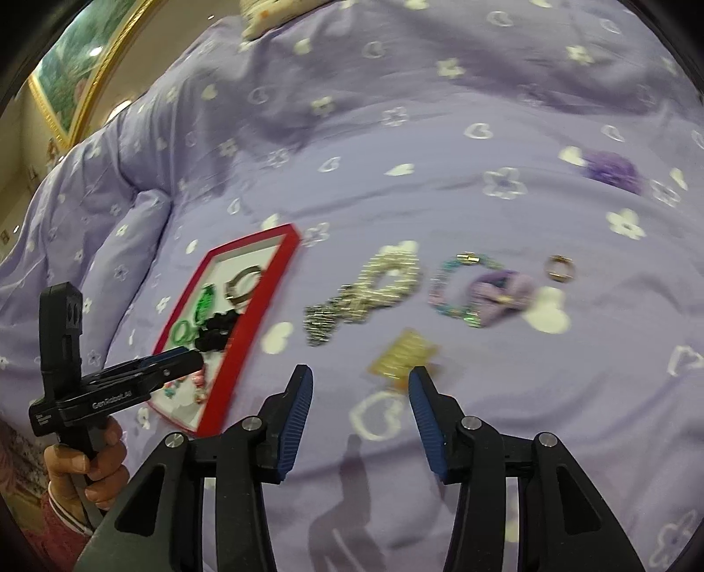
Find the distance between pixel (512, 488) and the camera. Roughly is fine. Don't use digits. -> One hundred five millimetres
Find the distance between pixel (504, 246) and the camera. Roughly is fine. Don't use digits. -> Two hundred eleven millimetres
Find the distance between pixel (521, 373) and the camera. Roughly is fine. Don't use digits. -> One hundred fifty millimetres
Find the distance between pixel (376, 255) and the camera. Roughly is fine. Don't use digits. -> Two hundred seventy-six millimetres
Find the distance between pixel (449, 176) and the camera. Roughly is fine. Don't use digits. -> Two hundred eighty-nine millimetres
